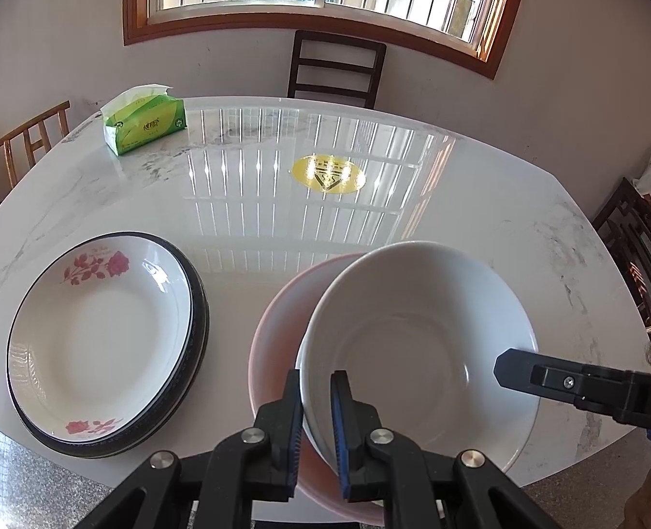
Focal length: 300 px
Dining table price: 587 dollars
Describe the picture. Black grippers reach over a glossy marble-patterned table holding a stack of floral dishes, white and pink bowls, and a green tissue pack, with chairs and a window behind.
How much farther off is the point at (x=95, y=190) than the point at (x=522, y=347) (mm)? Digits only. 196
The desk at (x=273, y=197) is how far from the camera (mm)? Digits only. 337
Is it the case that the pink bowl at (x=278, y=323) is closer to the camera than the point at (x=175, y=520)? no
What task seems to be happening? The grippers seem to be handling or stacking bowls on the table.
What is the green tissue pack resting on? The marble-patterned table
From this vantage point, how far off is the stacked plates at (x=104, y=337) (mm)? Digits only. 181
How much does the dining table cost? 587 dollars
